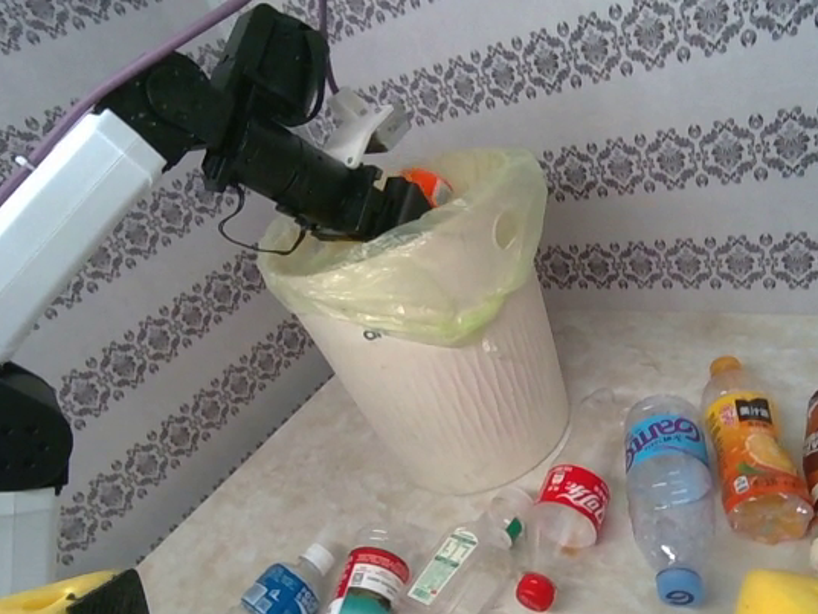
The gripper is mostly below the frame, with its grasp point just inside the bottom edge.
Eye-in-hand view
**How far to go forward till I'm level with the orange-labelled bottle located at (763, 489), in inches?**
11.9 inches.

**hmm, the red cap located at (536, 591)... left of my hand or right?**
Right.

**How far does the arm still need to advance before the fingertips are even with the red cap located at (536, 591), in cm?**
29.0 centimeters.

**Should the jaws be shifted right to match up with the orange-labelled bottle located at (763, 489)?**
Yes.

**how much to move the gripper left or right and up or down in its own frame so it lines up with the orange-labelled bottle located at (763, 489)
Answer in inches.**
Right: 9.9 inches / down: 8.1 inches.

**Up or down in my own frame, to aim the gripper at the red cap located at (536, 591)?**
Down.

